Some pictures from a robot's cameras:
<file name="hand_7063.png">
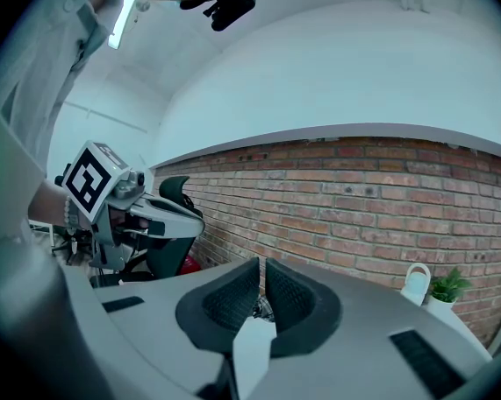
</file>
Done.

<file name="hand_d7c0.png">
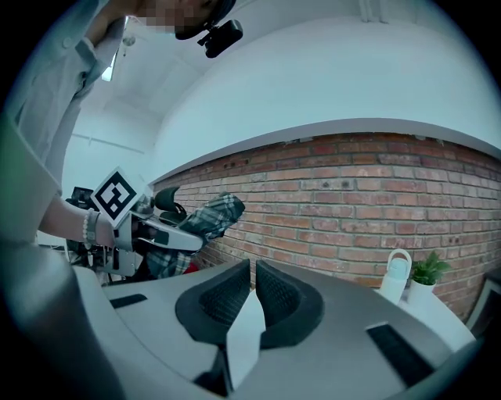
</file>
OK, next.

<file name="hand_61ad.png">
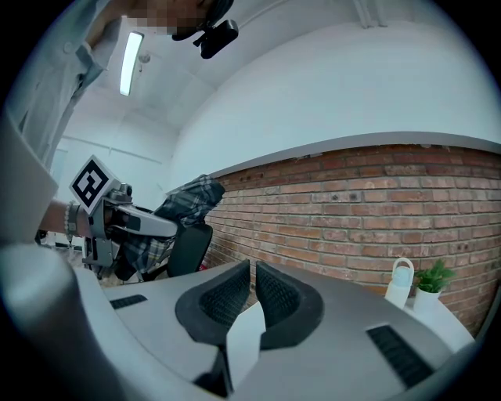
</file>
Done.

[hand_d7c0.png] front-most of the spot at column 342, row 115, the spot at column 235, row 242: the spot at column 342, row 115
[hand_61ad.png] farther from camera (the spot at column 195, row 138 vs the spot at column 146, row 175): the spot at column 146, row 175
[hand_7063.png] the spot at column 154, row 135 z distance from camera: 250.5 cm
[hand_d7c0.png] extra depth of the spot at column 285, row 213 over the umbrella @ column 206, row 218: 38.6 cm
